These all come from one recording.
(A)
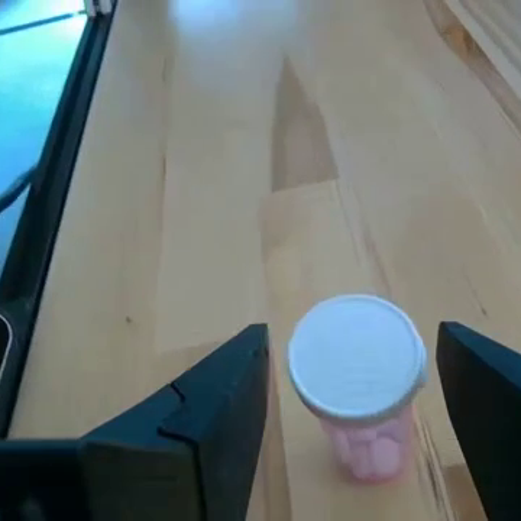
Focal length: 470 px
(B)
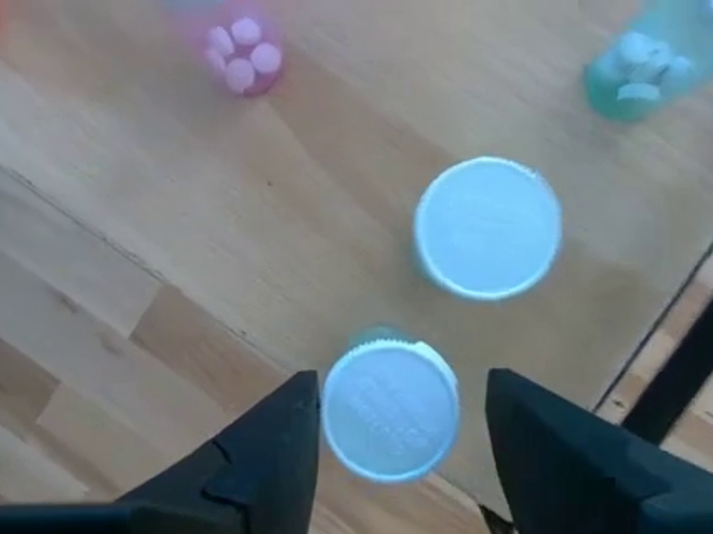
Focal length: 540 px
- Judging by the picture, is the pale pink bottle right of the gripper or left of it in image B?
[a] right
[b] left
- b
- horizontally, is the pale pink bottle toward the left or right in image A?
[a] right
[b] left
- a
